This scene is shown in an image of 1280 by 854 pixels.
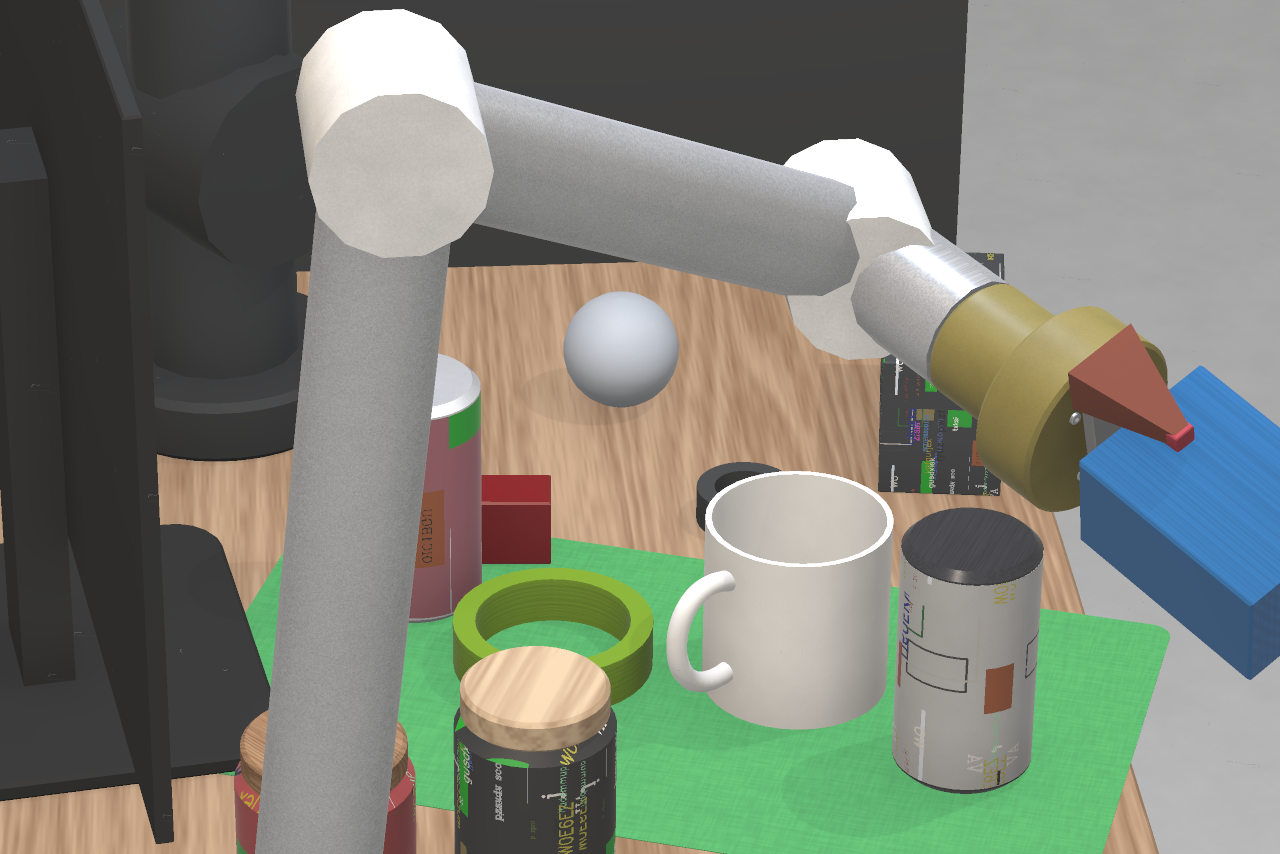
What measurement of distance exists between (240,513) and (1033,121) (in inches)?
99.47

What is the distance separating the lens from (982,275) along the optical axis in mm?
1872

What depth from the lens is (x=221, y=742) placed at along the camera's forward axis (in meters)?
2.256

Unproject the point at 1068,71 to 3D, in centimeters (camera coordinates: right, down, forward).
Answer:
(44.8, -37.1, 499.2)

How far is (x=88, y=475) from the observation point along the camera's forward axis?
2.155m

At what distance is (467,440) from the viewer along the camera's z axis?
7.643ft

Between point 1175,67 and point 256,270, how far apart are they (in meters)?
2.644

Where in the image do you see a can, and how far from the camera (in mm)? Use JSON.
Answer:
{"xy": [967, 649], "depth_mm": 2199}

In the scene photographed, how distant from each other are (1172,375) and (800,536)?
2129 millimetres

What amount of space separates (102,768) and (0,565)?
7.65 inches

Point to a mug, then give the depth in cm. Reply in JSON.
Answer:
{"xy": [790, 601], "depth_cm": 225.5}

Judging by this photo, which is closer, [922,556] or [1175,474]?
[1175,474]

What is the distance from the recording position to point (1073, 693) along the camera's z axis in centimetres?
232.1

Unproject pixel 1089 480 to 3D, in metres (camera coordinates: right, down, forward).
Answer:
(0.169, 0.020, 1.793)

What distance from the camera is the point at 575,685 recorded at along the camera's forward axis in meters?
2.053

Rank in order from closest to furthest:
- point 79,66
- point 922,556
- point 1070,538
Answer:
point 79,66 → point 922,556 → point 1070,538

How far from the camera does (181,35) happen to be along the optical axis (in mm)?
2416

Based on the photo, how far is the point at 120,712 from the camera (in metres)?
2.134

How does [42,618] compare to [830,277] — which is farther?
[42,618]
